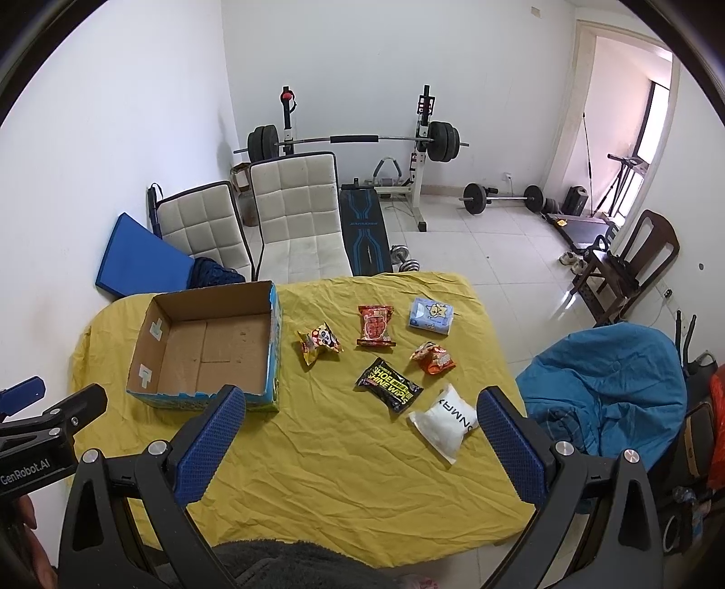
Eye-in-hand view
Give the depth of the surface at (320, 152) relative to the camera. roughly 1078mm
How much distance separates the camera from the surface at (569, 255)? roughly 1819mm
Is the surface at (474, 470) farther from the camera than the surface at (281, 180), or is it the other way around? the surface at (281, 180)
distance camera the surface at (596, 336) roughly 657mm
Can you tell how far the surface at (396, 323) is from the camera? roughly 589mm
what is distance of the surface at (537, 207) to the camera roughly 2188mm
